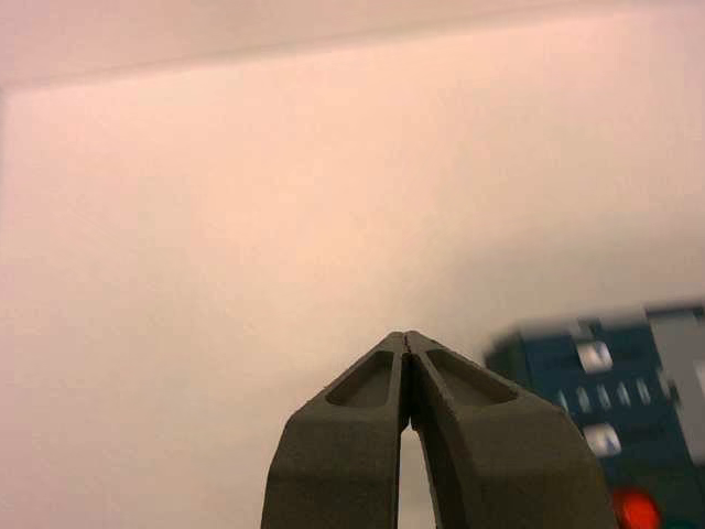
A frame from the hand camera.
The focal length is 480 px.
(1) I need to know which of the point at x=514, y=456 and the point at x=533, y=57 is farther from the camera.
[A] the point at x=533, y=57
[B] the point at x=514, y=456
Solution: [A] the point at x=533, y=57
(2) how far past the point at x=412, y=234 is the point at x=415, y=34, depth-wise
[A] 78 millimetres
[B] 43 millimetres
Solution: [A] 78 millimetres
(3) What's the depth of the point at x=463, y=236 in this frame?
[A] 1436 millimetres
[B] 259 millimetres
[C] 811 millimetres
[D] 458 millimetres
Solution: [D] 458 millimetres
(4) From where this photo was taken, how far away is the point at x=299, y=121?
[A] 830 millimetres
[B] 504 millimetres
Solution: [B] 504 millimetres
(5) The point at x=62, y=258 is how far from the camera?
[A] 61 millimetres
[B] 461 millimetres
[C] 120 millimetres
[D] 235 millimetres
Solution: [B] 461 millimetres
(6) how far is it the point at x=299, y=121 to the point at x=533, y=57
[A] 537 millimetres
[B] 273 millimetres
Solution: [B] 273 millimetres
